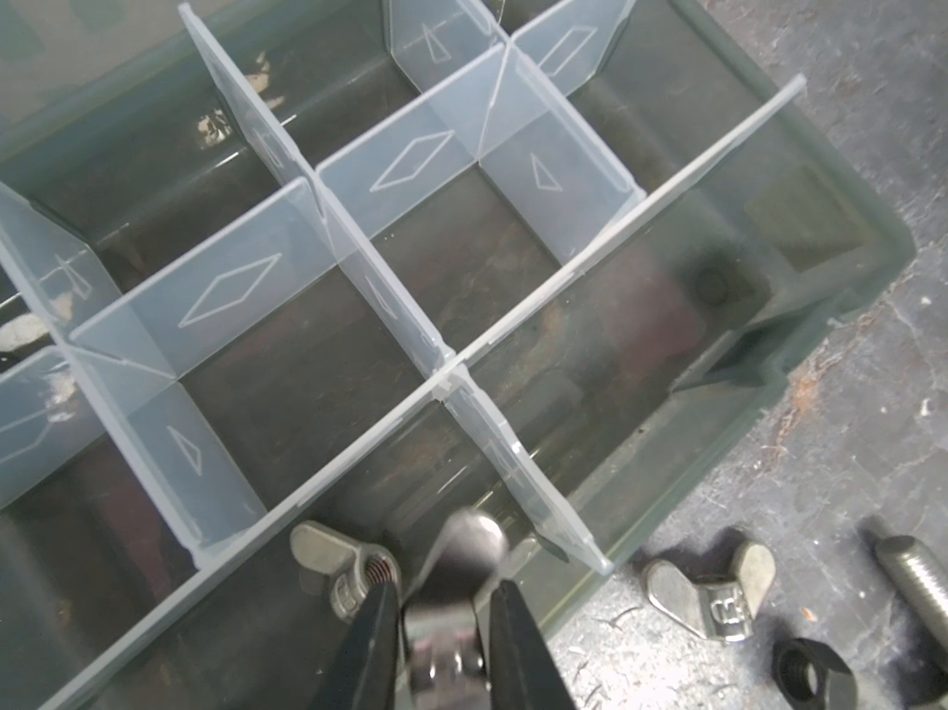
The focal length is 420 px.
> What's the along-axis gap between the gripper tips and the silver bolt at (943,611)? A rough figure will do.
The gripper's remaining advance to be level with the silver bolt at (943,611) is 36 mm.
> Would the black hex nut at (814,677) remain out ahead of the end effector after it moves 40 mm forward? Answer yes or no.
No.
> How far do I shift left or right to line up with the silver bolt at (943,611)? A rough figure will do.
The arm's lateral step to align the jaws with the silver bolt at (943,611) is 183 mm to the right.
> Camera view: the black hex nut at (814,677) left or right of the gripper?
With the gripper as reference, the black hex nut at (814,677) sits to the right.
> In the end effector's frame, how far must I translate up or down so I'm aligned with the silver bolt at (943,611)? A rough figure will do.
The up/down offset of the silver bolt at (943,611) from the tool axis, in gripper coordinates, is 56 mm down.
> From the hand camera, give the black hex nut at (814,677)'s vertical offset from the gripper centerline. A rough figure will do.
Looking through the wrist camera, the vertical separation between the gripper's forward line and the black hex nut at (814,677) is 66 mm down.
